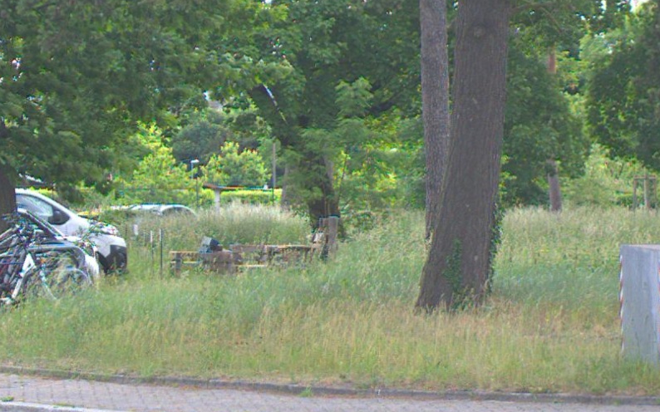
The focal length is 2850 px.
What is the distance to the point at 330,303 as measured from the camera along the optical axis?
91.7 feet

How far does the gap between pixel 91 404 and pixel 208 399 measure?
2.96ft

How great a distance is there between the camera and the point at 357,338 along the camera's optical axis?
23.3m

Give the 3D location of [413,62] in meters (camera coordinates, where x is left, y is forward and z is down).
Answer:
(-1.87, 63.76, -3.18)

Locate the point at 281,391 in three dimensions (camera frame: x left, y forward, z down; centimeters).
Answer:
(37, 2175, 141)

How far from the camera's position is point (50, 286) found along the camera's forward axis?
107ft

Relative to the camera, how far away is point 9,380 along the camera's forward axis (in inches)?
914

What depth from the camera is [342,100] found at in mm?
63398

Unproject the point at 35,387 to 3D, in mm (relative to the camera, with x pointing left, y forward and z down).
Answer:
(2328, 22466, 1427)

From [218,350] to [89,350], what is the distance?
1372 millimetres

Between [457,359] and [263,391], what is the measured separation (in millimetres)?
1514

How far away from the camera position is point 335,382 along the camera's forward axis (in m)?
21.6

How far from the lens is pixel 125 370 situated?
23244 mm

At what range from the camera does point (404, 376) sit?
70.2ft

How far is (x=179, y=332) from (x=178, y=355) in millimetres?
1095

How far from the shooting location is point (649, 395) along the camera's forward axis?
65.9ft
